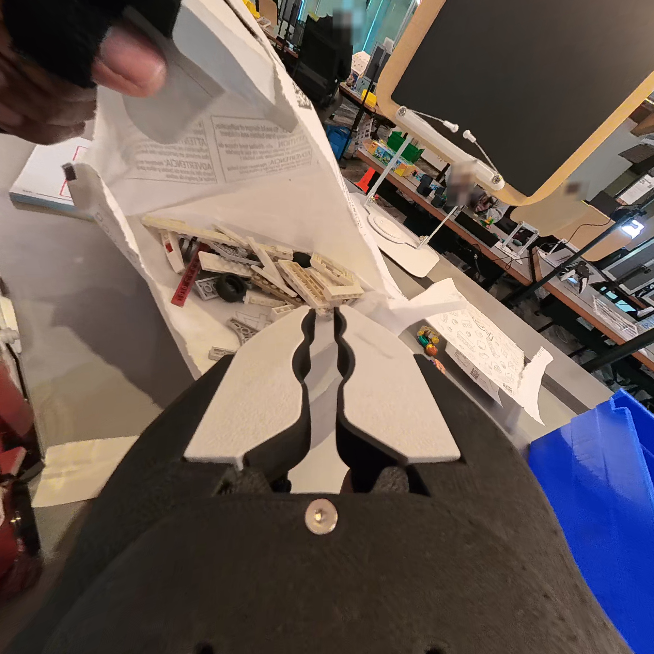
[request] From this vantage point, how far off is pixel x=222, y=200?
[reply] About 15.8cm.
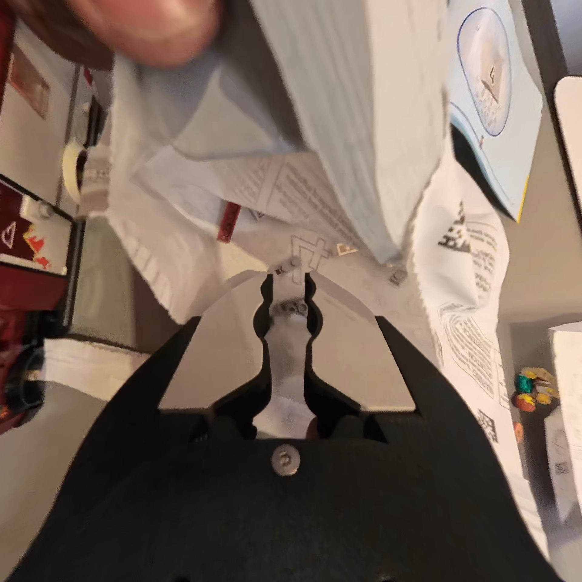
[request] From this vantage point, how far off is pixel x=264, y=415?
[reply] About 15.6cm.
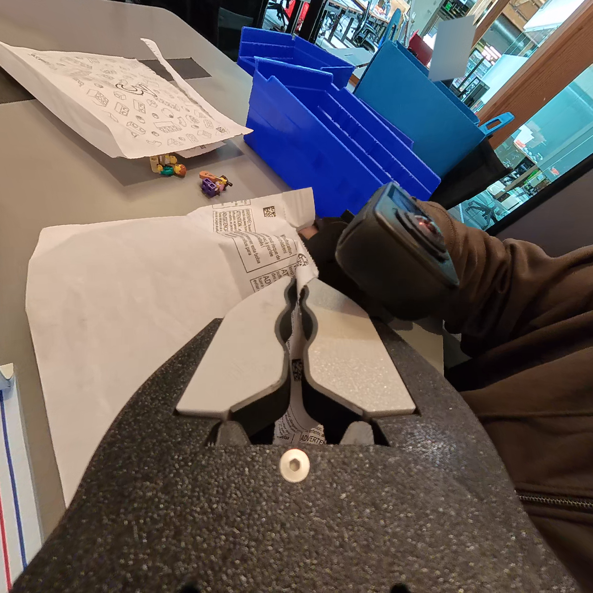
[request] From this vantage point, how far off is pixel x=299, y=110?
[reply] About 31.7cm.
